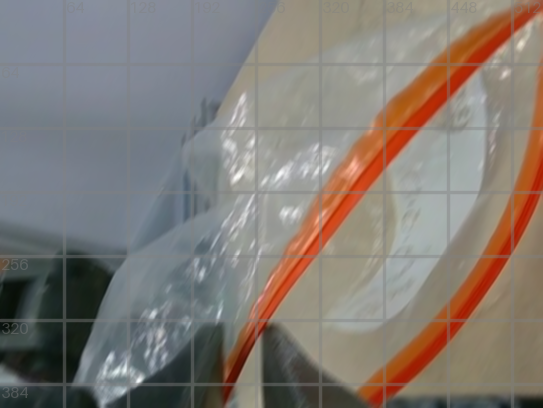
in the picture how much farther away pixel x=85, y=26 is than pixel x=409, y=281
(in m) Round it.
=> Estimated 0.30 metres.
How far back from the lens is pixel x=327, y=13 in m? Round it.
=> I'd say 0.41 metres.
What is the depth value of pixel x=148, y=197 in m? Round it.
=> 0.72 metres from the camera.
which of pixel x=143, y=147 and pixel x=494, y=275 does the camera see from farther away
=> Farther: pixel x=143, y=147
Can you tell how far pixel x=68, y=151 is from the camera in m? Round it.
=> The camera is 0.65 metres from pixel x=68, y=151.
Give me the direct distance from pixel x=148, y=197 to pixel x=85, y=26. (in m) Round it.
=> About 0.25 metres.
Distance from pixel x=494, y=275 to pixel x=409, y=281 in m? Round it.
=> 0.05 metres
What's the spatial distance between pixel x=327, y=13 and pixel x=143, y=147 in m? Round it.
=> About 0.33 metres, straight-line.
